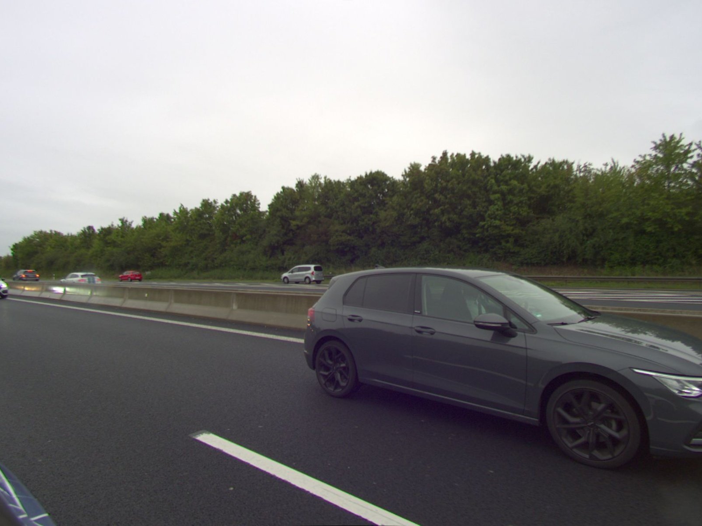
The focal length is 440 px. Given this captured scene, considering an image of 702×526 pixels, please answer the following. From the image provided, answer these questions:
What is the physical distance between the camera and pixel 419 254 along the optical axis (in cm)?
4489

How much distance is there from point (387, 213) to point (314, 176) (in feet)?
49.6

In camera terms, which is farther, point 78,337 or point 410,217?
point 410,217

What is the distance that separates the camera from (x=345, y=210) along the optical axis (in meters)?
50.6

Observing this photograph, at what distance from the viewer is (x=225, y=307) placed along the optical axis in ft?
40.3

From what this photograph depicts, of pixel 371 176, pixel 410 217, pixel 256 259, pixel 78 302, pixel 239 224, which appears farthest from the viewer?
pixel 239 224

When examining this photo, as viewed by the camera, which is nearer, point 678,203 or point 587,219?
point 678,203

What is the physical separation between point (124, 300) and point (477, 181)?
112 feet

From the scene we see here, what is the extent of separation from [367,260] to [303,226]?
9669 mm

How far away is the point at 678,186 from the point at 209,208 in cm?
5965

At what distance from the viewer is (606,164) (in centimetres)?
3973

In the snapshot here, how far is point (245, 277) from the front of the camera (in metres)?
56.8

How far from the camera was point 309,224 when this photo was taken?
58.8 metres

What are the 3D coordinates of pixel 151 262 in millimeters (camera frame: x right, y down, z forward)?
(-32292, -55, 70756)

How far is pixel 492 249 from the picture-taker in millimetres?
42573

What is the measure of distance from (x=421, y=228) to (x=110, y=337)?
128 feet

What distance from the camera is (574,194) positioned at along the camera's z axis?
39.7 meters

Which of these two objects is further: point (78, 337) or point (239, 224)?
point (239, 224)

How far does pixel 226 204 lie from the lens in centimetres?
6496

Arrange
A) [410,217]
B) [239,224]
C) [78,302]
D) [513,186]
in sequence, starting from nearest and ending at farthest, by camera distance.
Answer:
[78,302], [513,186], [410,217], [239,224]

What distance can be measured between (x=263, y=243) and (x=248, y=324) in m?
44.6

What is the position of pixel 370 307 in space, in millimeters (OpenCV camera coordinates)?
(239, 539, 5486)

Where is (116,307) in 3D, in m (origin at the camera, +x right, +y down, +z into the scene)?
(-9.02, 1.64, 16.82)
